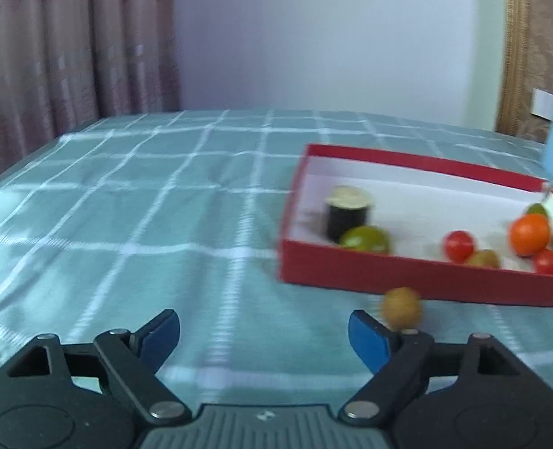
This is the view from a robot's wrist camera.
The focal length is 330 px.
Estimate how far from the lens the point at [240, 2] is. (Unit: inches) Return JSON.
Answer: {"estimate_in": 40.0}
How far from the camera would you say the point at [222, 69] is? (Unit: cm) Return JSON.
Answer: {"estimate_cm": 117.0}
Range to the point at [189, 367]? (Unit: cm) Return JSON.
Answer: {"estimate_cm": 15.2}
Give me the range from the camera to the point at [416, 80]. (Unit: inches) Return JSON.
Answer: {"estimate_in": 39.1}
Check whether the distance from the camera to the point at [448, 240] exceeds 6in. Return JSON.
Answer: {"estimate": true}
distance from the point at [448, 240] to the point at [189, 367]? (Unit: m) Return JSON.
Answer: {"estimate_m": 0.196}
